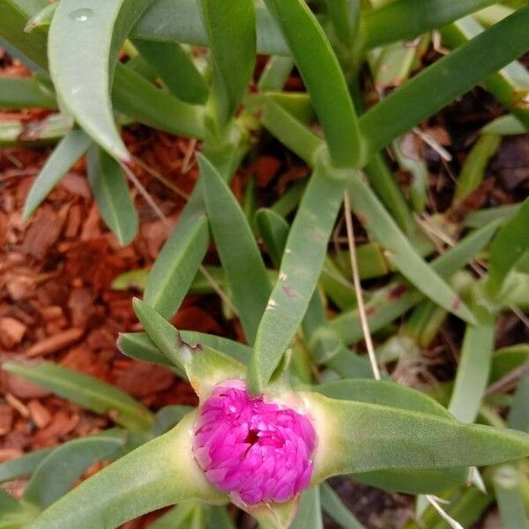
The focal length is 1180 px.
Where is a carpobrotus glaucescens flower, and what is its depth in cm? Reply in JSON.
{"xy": [253, 446], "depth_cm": 24.9}
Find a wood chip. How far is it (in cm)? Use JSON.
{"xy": [55, 342], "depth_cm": 41.3}
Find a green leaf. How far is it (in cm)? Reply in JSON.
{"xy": [296, 271], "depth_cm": 30.1}
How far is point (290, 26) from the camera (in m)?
0.28
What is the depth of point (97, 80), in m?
0.23
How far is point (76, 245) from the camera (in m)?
0.41
